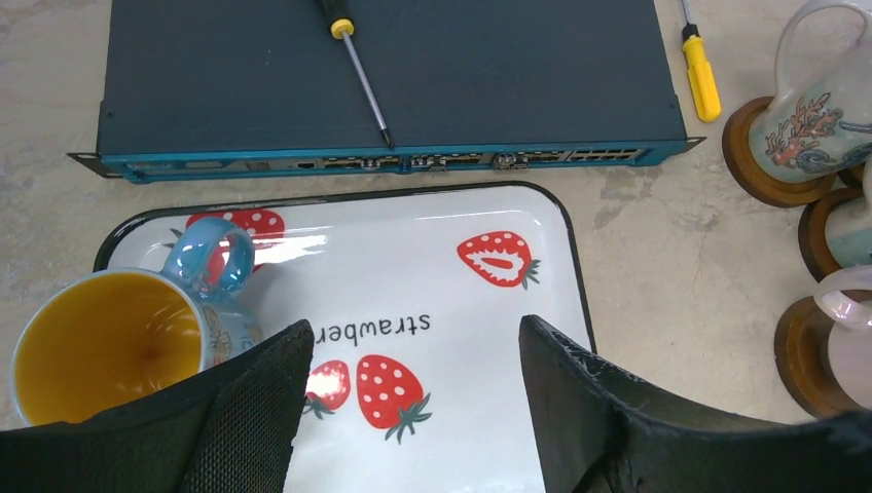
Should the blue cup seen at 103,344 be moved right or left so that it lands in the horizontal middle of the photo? right
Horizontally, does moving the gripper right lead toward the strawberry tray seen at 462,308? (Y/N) Y
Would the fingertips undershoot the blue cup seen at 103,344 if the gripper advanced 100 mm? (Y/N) N
